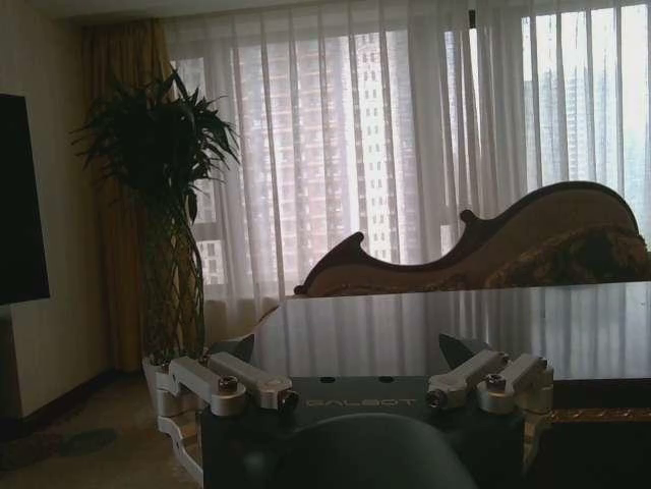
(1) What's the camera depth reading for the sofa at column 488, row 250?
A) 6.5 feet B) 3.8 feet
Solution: A
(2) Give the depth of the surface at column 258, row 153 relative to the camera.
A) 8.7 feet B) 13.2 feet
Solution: A
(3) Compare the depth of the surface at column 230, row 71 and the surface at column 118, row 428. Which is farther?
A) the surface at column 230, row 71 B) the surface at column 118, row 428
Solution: A
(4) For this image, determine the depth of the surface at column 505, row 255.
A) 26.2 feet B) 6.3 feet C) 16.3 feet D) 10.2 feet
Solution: B
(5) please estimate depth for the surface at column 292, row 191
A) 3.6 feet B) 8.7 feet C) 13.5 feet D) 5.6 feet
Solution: B
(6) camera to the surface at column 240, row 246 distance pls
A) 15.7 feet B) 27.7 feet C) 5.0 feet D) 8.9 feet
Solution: D
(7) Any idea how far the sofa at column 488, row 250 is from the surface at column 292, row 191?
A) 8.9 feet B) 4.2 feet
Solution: B
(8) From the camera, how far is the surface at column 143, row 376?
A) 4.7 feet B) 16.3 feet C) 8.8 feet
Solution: C
